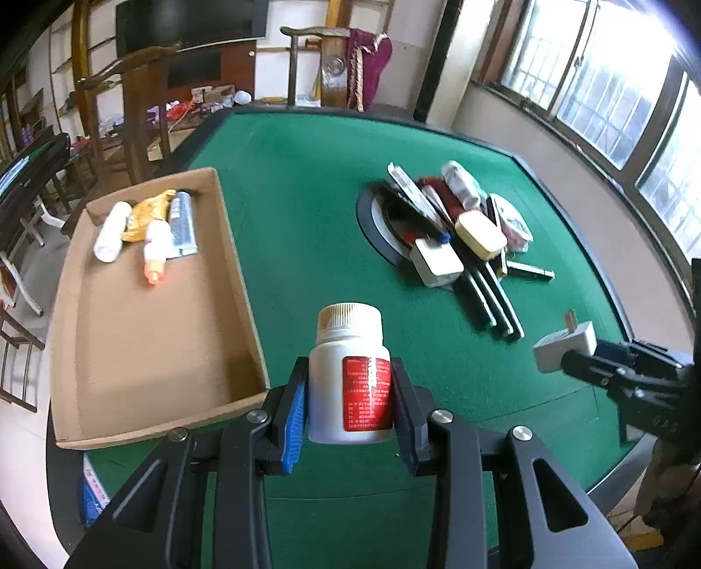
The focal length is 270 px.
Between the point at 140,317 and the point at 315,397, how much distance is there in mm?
212

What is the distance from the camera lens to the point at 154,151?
43.11 inches

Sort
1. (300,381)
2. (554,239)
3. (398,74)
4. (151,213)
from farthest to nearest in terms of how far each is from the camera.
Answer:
(398,74), (554,239), (151,213), (300,381)

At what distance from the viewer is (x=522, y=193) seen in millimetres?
496

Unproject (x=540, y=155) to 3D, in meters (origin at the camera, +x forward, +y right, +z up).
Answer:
(1.088, 1.082, 0.790)

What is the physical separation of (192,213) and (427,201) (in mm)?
303

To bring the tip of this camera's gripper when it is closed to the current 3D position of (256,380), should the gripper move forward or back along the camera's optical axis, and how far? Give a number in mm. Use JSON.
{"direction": "forward", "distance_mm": 66}

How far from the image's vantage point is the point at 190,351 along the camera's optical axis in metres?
0.20

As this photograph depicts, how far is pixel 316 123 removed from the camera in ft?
1.66

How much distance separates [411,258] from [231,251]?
194 millimetres

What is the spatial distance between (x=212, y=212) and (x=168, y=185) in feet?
0.27

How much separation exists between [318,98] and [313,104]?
0.23m

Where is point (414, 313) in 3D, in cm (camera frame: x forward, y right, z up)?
(26.4, 6.5, -1.8)

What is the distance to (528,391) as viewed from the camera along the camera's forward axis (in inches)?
9.02

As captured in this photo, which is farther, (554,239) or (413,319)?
(554,239)

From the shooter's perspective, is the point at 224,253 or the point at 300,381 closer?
the point at 300,381

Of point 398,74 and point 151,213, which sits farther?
point 398,74

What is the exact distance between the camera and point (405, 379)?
98 millimetres

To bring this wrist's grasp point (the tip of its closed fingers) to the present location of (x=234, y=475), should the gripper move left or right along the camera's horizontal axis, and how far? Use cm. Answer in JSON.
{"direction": "left", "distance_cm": 2.9}

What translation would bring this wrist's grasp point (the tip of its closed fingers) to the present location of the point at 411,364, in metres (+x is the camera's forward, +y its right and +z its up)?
(0.102, 0.056, -0.028)

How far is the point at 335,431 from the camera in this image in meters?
0.09

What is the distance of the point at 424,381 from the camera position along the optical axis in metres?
0.23

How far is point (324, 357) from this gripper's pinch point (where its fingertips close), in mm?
35

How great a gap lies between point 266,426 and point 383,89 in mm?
2437

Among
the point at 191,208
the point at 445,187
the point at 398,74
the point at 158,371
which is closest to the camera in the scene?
the point at 158,371

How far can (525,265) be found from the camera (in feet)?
1.06

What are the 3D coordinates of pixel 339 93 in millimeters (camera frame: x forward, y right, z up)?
(932, -43, 875)
